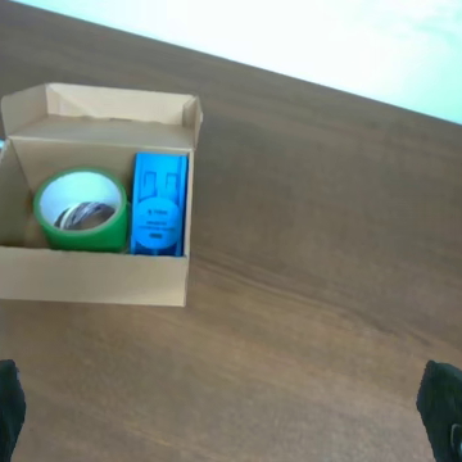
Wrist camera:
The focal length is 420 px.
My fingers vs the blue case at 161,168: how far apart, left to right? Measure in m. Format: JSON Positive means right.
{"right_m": -0.069}
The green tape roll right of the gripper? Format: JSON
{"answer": false}
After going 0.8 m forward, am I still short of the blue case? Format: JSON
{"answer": false}
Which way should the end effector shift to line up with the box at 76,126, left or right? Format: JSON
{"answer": "left"}
